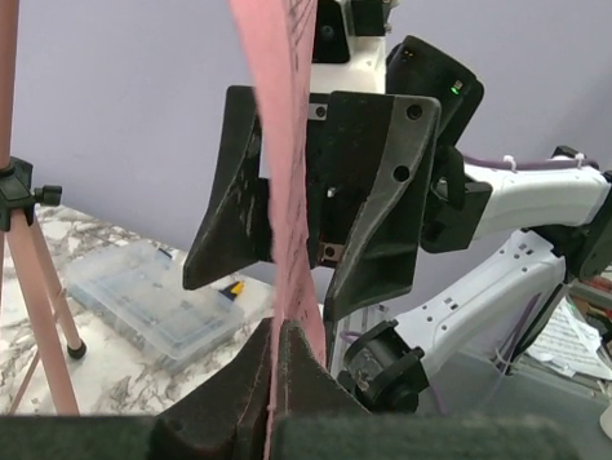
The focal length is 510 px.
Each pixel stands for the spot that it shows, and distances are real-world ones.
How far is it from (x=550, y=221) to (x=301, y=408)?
0.48 meters

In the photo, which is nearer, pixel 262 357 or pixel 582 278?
pixel 262 357

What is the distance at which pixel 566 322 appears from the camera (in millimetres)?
1082

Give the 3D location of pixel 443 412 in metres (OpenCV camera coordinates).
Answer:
(0.194, 0.257, 0.695)

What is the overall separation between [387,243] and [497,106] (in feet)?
1.78

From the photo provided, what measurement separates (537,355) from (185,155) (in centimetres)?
71.4

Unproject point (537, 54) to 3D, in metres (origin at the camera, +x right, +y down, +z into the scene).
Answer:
(0.306, -0.230, 0.682)

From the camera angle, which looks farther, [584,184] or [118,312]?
[118,312]

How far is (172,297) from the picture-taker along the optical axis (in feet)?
2.17

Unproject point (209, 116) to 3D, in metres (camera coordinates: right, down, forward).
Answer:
(-0.146, -0.171, 0.781)

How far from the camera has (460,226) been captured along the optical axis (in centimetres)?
39.4

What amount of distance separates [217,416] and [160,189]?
802 mm

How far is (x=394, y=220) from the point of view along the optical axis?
0.26 m

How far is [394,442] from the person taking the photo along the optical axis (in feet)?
0.10

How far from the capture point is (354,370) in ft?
1.80

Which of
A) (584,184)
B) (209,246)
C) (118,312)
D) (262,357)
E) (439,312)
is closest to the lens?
(262,357)

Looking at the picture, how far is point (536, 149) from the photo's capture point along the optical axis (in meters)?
0.73

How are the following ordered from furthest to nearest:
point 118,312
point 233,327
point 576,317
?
point 576,317 → point 233,327 → point 118,312

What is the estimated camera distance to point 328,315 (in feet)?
0.69

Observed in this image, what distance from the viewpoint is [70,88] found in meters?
0.80

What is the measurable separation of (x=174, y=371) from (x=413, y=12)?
553 mm

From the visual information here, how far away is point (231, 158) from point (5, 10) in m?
0.13

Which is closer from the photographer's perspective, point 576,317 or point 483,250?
point 483,250
